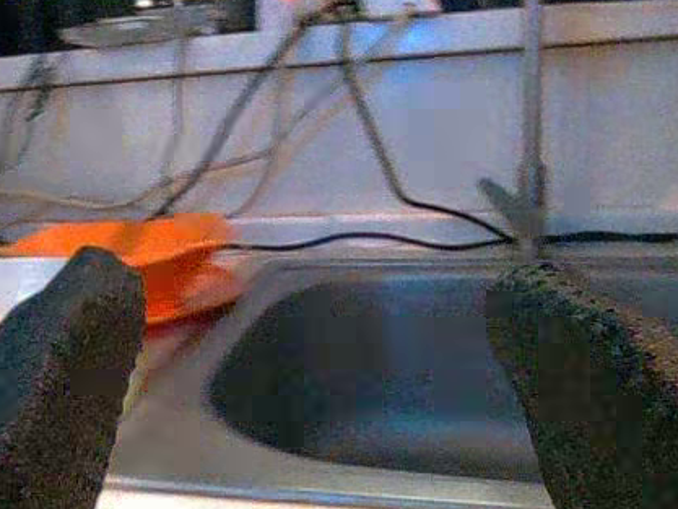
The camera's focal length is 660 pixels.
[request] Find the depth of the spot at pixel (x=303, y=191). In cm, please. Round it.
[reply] About 71 cm.
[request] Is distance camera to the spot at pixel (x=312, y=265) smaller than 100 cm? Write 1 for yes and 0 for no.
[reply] 1
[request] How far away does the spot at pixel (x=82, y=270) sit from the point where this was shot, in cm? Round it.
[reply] About 9 cm.
